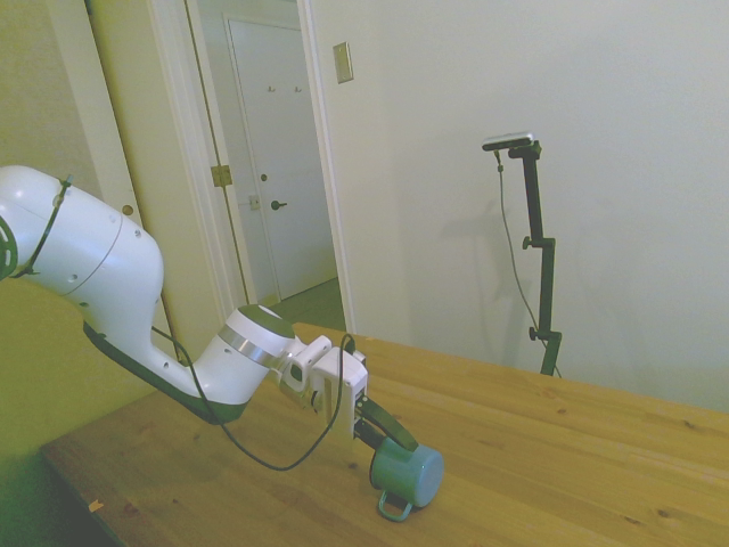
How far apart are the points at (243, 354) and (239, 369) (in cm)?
2.1
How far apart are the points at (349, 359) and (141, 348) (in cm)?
26.2
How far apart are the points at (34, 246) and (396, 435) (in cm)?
47.3
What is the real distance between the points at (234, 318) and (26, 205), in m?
0.293
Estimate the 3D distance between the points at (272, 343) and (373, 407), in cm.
16.9
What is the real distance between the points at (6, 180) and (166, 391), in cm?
29.8
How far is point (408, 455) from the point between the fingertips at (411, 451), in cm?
2.3
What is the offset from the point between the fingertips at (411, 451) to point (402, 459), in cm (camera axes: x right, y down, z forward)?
-1.2, 1.7, 1.4
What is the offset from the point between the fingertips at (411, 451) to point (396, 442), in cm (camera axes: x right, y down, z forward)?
-1.9, 0.0, 3.3
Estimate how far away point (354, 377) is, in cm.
60.9
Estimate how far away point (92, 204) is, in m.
0.462
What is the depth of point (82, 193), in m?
0.463
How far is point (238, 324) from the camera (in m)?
0.637
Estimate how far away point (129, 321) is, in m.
0.505
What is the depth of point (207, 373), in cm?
62.2
